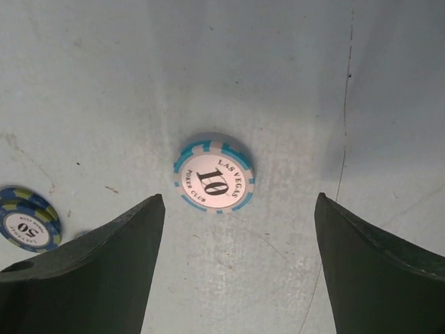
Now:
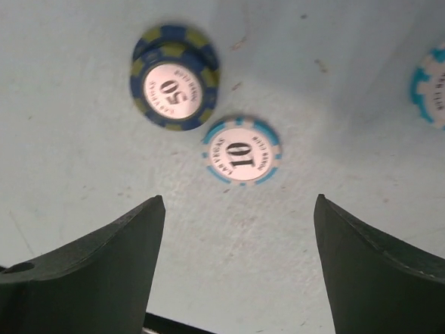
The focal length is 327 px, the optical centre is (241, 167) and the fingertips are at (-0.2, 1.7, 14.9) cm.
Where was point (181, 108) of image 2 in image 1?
[39, 238]
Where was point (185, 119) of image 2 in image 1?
[45, 244]
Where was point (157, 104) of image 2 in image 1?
[23, 239]
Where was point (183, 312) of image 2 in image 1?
out of view
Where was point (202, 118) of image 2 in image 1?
[55, 241]
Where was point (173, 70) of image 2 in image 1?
[18, 217]
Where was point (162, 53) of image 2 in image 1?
[5, 209]
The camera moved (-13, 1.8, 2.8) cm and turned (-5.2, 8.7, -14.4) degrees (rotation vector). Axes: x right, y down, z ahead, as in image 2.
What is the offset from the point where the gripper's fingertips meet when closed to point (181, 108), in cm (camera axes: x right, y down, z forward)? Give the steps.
In image 1: (39, 238)
Lens distortion: small
With the camera's turn undone = (39, 238) rotated by (5.2, -8.7, 14.4) degrees = (-44, 150)
Shift in x = -44 - 181 = -225 px
Pixels from centre = -44 - 241 = -285 px
Depth = (focal length * move right - pixels from centre * move ahead) / shift = (327 * (-13) - (-285) * 2.8) / (-225) = (-4251 - (-798)) / (-225) = -3453 / (-225) = 15.3 cm
Right of the camera = (x - centre x) * depth / focal length = (181 - 241) * 15.3 / 327 = -2.8 cm
Down from the camera = (y - centre y) * depth / focal length = (108 - 167) * 15.3 / 327 = -2.8 cm
Offset = (right, down, depth) - fingertips = (-2.8, -2.8, 15.3) - (-0.2, 1.7, 14.9) = (-2.6, -4.5, 0.4) cm
Between the fingers? no
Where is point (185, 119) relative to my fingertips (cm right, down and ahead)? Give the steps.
In image 1: (45, 244)
Lens distortion: small
With the camera's turn undone = (45, 244) rotated by (5.2, -8.7, 14.4) degrees = (-38, 158)
Shift in x = -38 - 185 = -223 px
Pixels from centre = -38 - 241 = -279 px
Depth = (focal length * move right - pixels from centre * move ahead) / shift = (327 * (-13) - (-279) * 2.8) / (-223) = (-4251 - (-781.2)) / (-223) = -3469.8 / (-223) = 15.6 cm
Right of the camera = (x - centre x) * depth / focal length = (185 - 241) * 15.6 / 327 = -2.7 cm
Down from the camera = (y - centre y) * depth / focal length = (119 - 167) * 15.6 / 327 = -2.3 cm
Offset = (right, down, depth) - fingertips = (-2.7, -2.3, 15.6) - (-0.2, 1.7, 14.9) = (-2.5, -4.0, 0.7) cm
Between the fingers? no
